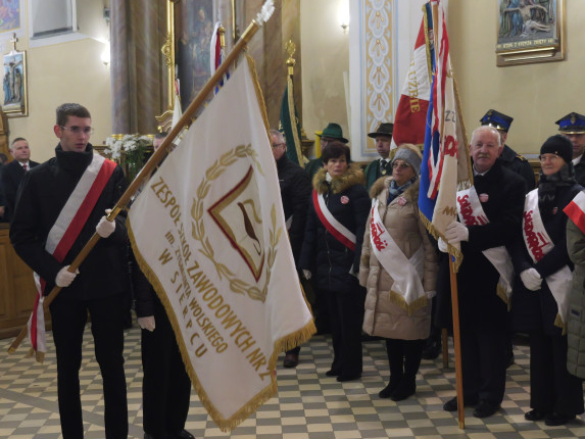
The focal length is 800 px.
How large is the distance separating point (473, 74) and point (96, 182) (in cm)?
499

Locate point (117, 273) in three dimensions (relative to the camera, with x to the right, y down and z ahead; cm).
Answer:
(-87, 27, 405)

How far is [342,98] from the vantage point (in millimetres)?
9032

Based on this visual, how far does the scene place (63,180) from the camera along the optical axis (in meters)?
4.01

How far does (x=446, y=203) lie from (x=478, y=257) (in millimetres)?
527

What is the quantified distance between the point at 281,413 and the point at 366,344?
6.87ft

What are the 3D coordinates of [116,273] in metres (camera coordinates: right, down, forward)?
(-0.88, 0.27, 4.05)

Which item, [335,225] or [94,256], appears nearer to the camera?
[94,256]

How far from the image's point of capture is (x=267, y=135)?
3.31 metres

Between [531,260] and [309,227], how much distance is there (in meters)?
1.83

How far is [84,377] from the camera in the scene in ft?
20.0

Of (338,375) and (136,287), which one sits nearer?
(136,287)

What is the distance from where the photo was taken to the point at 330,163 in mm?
5718

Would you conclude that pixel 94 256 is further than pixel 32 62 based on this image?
No

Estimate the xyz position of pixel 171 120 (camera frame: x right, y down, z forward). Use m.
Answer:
(-1.47, -1.20, 9.79)

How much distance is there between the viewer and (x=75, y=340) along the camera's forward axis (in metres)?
4.10

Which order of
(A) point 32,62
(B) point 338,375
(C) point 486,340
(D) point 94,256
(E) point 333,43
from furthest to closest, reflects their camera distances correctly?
(A) point 32,62, (E) point 333,43, (B) point 338,375, (C) point 486,340, (D) point 94,256

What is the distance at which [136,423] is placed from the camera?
502 cm

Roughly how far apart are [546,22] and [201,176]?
505cm

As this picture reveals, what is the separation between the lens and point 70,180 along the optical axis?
401cm

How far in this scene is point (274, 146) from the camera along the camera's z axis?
22.2ft

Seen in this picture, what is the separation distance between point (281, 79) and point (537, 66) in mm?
2938

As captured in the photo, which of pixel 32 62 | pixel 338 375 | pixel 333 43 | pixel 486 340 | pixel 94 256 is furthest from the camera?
pixel 32 62
